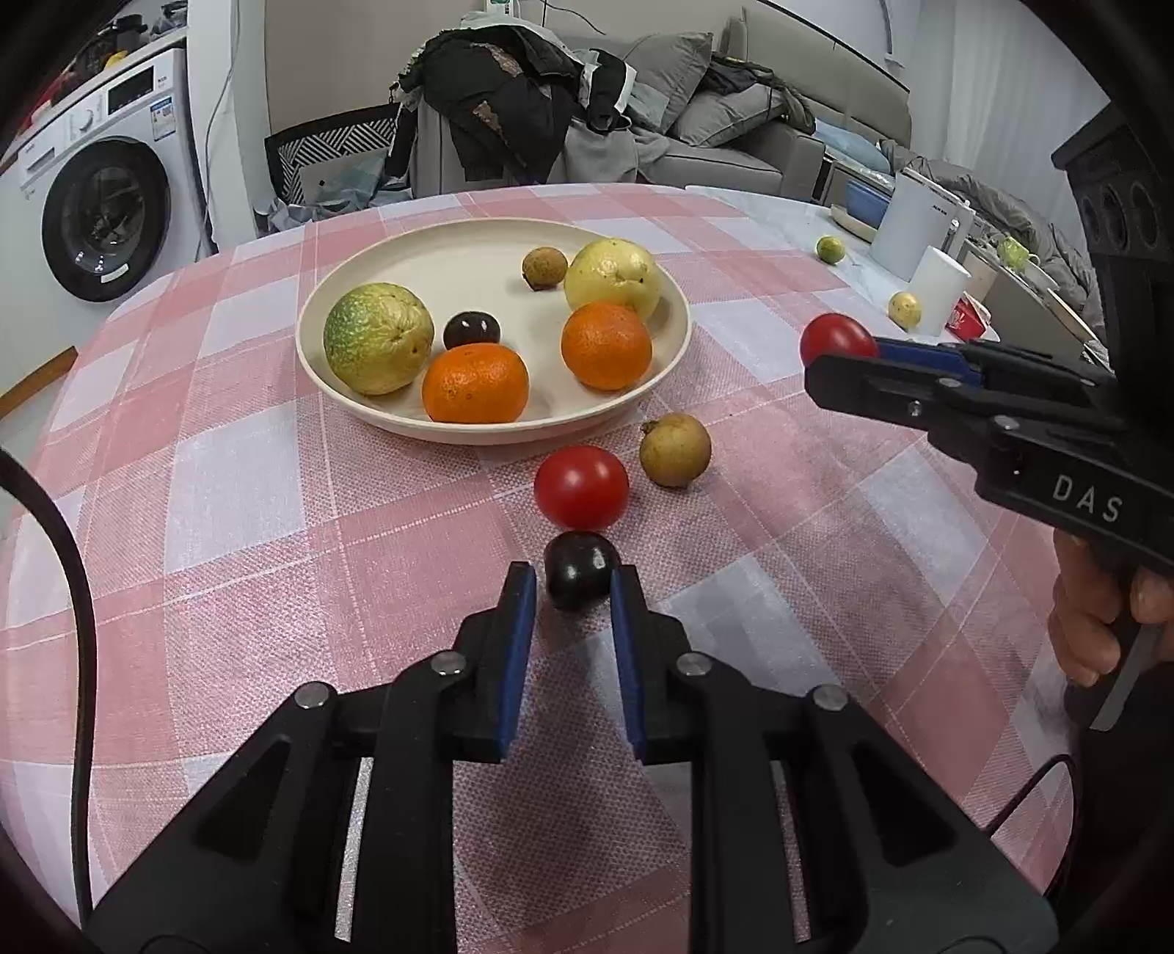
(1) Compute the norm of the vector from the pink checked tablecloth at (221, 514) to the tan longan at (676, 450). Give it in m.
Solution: 0.179
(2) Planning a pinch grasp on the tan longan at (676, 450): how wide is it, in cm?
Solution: 2.7
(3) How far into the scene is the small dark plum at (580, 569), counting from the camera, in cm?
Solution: 12.7
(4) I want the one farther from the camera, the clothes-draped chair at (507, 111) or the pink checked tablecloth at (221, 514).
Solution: clothes-draped chair
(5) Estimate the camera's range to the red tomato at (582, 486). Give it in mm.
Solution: 138
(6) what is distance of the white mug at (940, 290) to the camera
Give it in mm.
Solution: 464
